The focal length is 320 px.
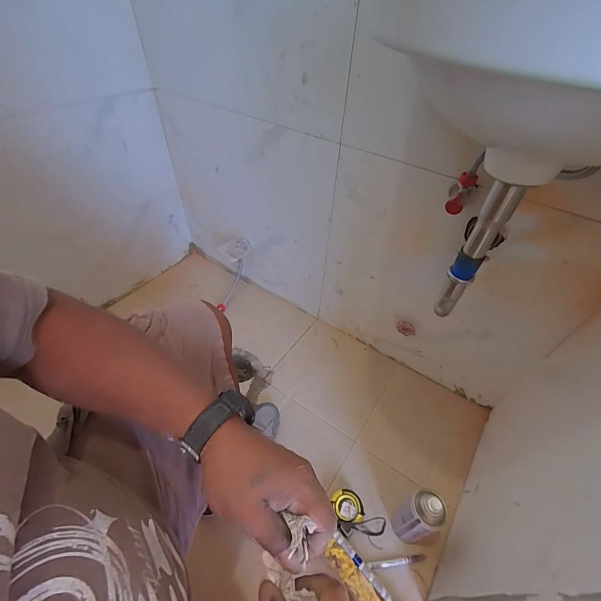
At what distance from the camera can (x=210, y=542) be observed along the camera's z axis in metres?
0.667

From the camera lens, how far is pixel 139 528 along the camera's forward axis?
0.266 meters

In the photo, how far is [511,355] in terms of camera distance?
725 millimetres

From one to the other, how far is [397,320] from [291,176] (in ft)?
1.541

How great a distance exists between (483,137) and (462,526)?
702 millimetres

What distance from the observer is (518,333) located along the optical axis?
693 millimetres

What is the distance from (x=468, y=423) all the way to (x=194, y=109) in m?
1.091

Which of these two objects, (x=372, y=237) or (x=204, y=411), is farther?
(x=372, y=237)

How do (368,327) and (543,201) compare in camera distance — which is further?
(368,327)

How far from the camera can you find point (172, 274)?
1.194 m

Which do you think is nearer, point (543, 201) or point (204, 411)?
point (204, 411)

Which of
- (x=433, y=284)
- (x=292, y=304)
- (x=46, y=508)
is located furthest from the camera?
(x=292, y=304)

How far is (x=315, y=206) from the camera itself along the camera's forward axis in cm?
81.7

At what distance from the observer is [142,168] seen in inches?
39.09

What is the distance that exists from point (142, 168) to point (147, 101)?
198mm

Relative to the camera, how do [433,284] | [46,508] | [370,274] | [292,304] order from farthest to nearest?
[292,304] > [370,274] > [433,284] > [46,508]

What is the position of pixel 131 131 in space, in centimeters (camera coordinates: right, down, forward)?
(-49.6, -49.6, 93.3)

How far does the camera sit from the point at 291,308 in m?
1.098

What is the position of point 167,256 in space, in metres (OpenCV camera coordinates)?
(-0.491, -0.163, 1.174)

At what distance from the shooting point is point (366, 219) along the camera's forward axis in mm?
739

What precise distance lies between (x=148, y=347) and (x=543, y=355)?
762 mm

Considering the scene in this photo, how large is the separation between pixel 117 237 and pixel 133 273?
5.43 inches

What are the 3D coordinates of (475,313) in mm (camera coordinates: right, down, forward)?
(393, 28, 716)
